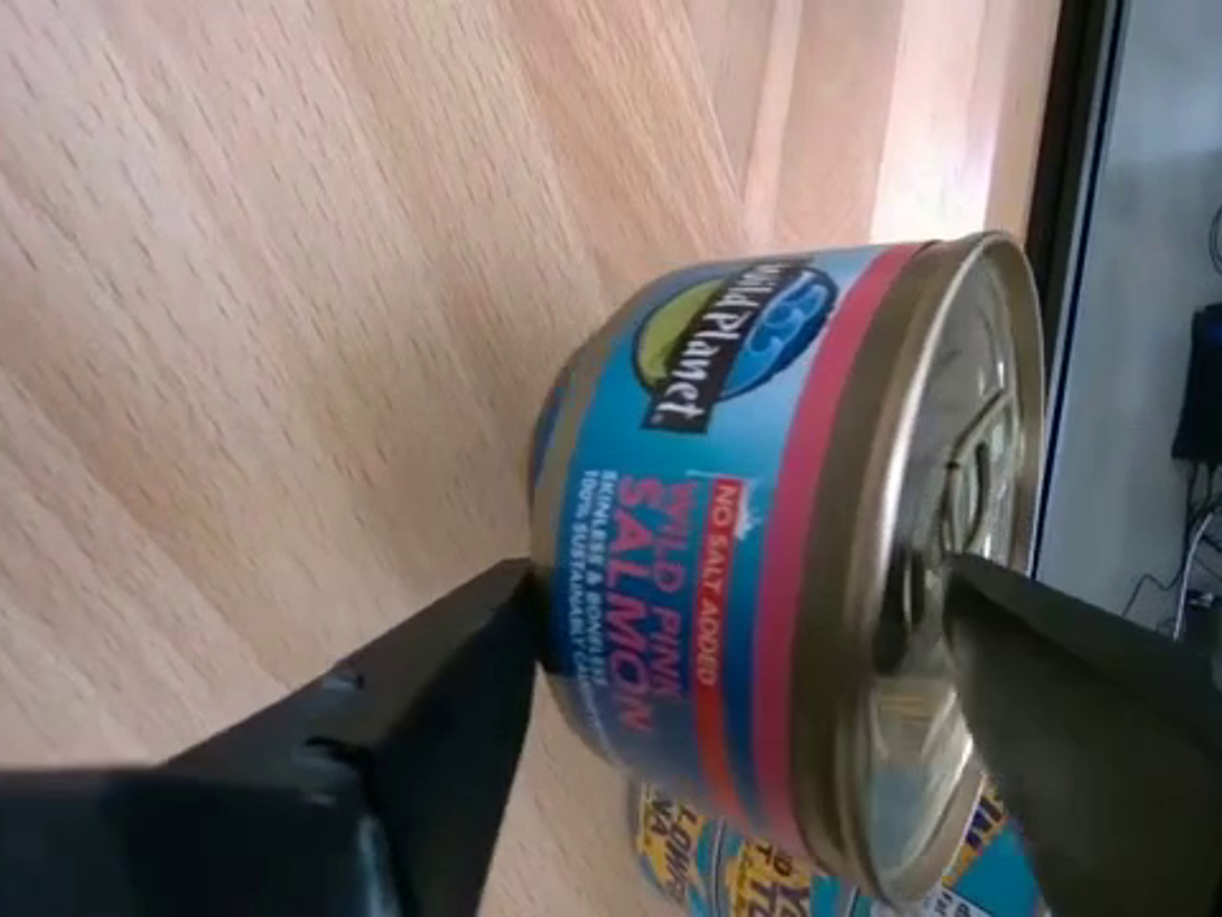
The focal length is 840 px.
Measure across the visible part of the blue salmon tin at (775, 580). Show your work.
Actual span ≈ 7.2 cm
Opposite edges: (753, 830), (804, 254)
Apparent span = √((804 - 753)² + (830 - 254)²) = 578 px
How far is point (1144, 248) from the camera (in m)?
2.163
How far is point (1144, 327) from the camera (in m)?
2.221
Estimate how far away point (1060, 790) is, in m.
0.080
